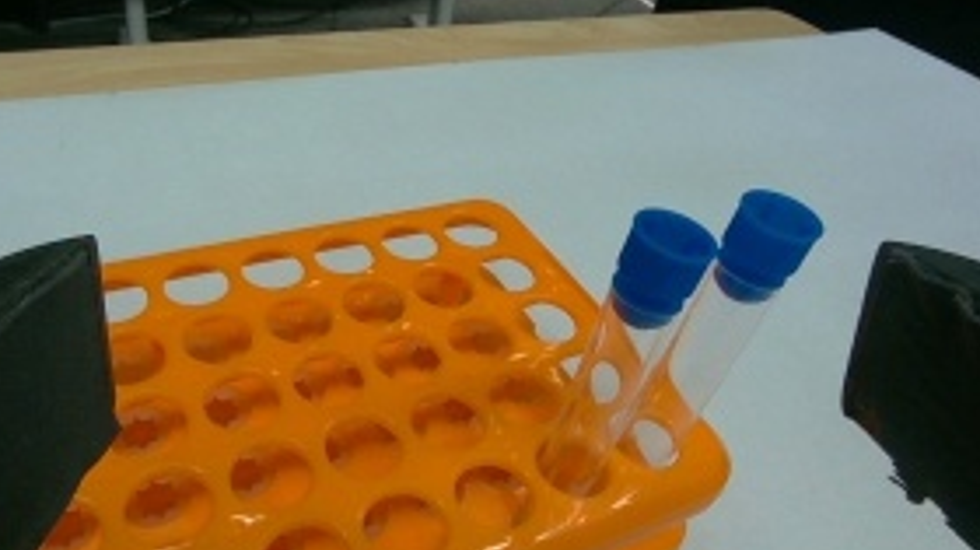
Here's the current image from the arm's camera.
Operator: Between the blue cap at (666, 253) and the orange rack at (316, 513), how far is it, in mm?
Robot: ~91 millimeters
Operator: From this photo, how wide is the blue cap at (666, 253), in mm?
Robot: ~14 millimeters
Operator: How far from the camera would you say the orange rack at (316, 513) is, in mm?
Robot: ~163 millimeters
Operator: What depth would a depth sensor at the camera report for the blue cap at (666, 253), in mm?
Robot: ~138 millimeters
